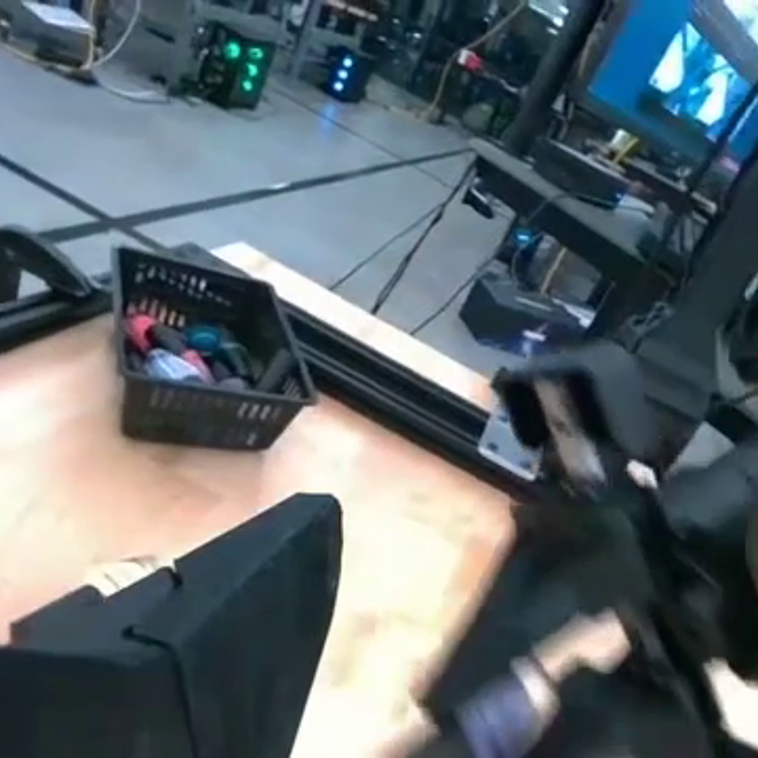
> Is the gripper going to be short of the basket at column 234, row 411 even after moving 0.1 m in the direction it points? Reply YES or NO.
YES
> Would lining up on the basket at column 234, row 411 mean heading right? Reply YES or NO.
NO
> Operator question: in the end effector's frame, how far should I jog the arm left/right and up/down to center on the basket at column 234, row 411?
left by 0.156 m, down by 0.095 m
